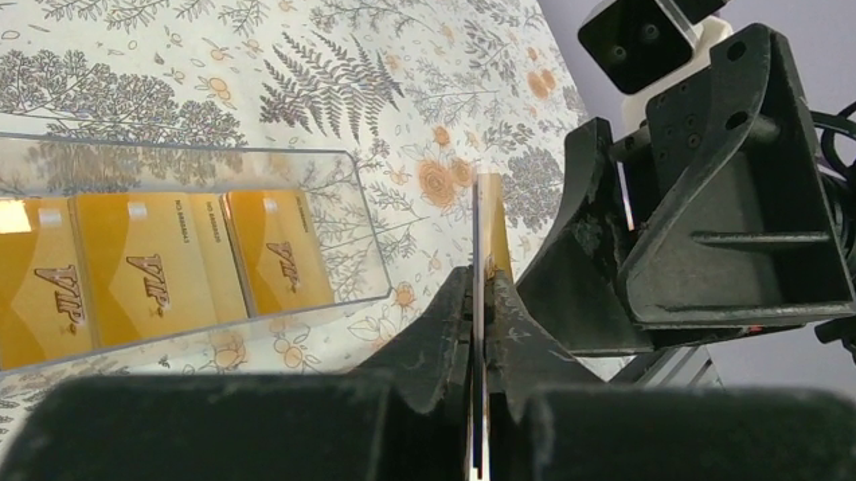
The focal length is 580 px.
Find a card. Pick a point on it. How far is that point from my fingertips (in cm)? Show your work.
Where the fingertips would meet: pixel (478, 282), depth ≈ 14.9 cm
Card: pixel (34, 276), depth ≈ 25.8 cm
Forward = object depth − fingertip depth = 25.8 − 14.9 = 10.9 cm
Right of the fingertips ≈ -20.2 cm
Down from the fingertips ≈ 1.2 cm
Distance = √(forward² + right² + down²) = √(10.9² + (-20.2)² + 1.2²) = 23.0 cm
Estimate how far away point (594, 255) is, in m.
0.211
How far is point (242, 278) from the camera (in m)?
0.329
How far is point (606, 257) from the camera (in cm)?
21.5
